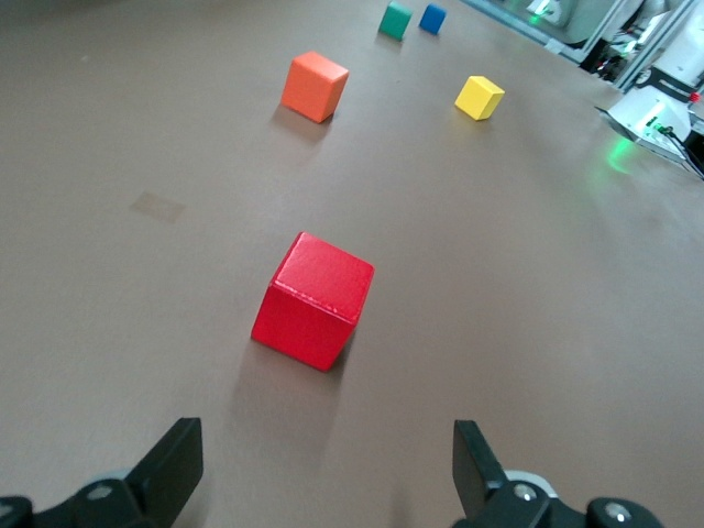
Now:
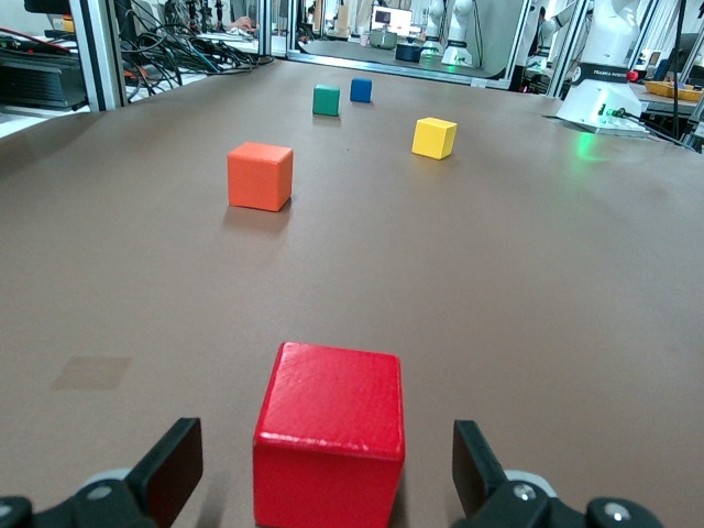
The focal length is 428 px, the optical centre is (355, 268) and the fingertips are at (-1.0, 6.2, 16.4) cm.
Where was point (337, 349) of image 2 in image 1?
[335, 248]
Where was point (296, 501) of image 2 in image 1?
[281, 330]
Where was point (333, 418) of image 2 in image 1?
[321, 288]
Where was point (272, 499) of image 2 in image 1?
[268, 324]
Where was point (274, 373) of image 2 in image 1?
[291, 249]
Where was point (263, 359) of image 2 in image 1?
[279, 240]
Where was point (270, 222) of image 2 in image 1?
[310, 131]
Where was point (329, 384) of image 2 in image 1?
[324, 267]
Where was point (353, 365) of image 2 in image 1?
[343, 262]
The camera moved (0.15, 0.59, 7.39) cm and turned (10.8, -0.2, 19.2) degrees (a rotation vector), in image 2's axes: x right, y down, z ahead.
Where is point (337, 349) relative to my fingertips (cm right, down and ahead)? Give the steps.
Same point in image 1: (335, 248)
Lens distortion: small
With the camera's turn undone = (335, 248) rotated by (-10.8, 0.2, -19.2) degrees = (344, 335)
Disparity in y = 335 − 349 = -14 px
Pixels from centre = 335 − 268 = 67 px
Depth = (focal length × move down − pixels from centre × move ahead) / disparity = (428 × 0.59 − 67 × 7.39) / (-14) = (252.52 − 495.13) / (-14) = -242.61 / (-14) = 17.3 cm
Right of the camera = (x − centre x) × depth / focal length = (337 − 355) × 17.3 / 428 = -0.7 cm
Down from the camera = (y − centre y) × depth / focal length = (349 − 268) × 17.3 / 428 = 3.3 cm
From the fingertips = (right, down, depth) − fingertips = (-0.7, 3.3, 17.3) − (-1.0, 6.2, 16.4) = (0.3, -2.9, 0.9) cm
Between the fingers? no
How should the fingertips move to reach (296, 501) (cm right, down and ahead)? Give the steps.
Same point in image 1: (281, 330)
Lens distortion: small
With the camera's turn undone = (281, 330) rotated by (-10.8, 0.2, -19.2) degrees = (318, 436)
Disparity in y = 436 − 501 = -65 px
Pixels from centre = 436 − 268 = 168 px
Depth = (focal length × move down − pixels from centre × move ahead) / disparity = (428 × 0.59 − 168 × 7.39) / (-65) = (252.52 − 1241.52) / (-65) = -989 / (-65) = 15.2 cm
Right of the camera = (x − centre x) × depth / focal length = (296 − 355) × 15.2 / 428 = -2.1 cm
Down from the camera = (y − centre y) × depth / focal length = (501 − 268) × 15.2 / 428 = 8.3 cm
From the fingertips = (right, down, depth) − fingertips = (-2.1, 8.3, 15.2) − (-1.0, 6.2, 16.4) = (-1.1, 2.1, -1.2) cm
Between the fingers? no
